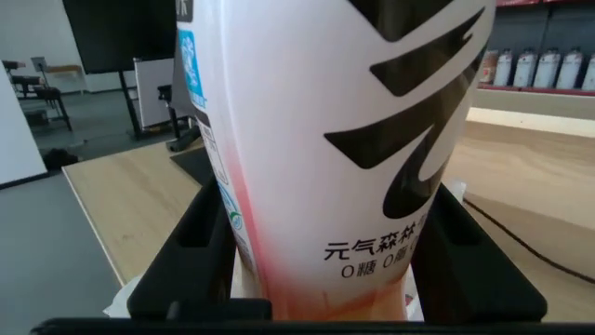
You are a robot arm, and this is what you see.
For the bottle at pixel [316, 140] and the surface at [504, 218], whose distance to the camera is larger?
The surface at [504, 218]

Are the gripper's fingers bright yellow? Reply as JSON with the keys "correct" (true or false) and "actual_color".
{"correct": false, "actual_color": "black"}

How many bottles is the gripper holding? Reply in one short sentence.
The gripper is holding one bottle.

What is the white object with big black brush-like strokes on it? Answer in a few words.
A drink bottle

